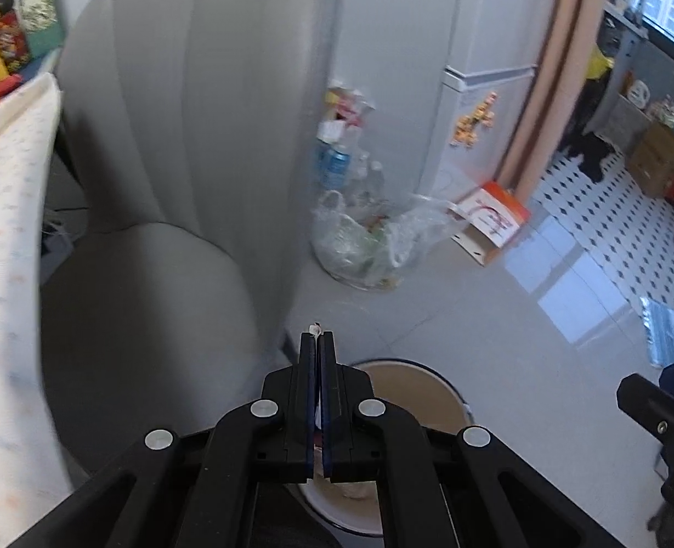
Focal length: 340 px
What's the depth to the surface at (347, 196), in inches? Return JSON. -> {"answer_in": 36.9}
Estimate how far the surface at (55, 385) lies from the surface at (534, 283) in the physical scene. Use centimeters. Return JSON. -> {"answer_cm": 131.2}
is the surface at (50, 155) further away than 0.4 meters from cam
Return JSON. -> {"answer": false}
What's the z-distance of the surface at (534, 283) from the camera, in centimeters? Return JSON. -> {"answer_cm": 104.5}
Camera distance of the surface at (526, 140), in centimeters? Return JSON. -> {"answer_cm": 97.9}
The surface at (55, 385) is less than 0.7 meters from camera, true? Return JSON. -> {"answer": true}
